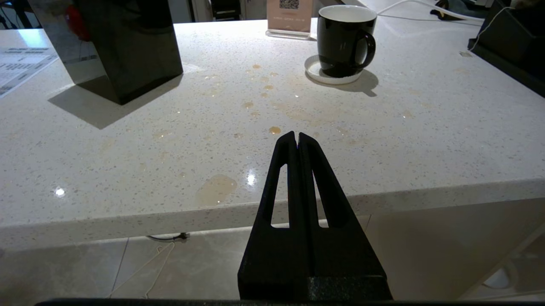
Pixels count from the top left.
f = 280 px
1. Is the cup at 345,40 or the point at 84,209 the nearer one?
point at 84,209
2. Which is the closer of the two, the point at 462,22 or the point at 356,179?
point at 356,179
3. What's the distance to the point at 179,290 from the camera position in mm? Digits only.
1080
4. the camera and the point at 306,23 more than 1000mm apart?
no
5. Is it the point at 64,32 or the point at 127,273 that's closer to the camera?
point at 64,32
